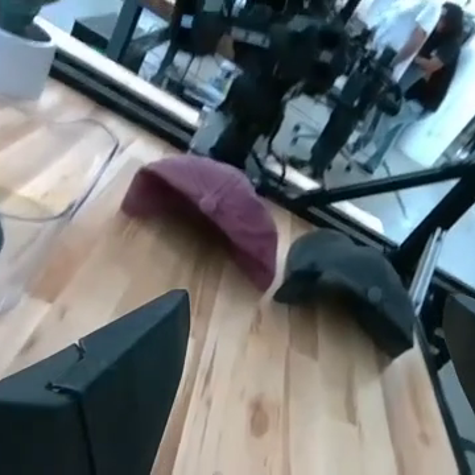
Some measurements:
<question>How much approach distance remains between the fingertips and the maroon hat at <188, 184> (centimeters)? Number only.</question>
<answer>33.5</answer>
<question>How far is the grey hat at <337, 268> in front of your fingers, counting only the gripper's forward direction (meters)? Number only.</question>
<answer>0.349</answer>
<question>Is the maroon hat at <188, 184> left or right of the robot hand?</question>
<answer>left</answer>
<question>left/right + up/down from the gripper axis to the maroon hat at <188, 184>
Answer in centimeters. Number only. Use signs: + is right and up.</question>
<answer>[-11.6, -3.9]</answer>
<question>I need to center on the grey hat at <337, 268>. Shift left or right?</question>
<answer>right</answer>
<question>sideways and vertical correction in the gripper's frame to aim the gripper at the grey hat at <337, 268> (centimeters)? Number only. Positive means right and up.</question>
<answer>[4.2, -13.9]</answer>
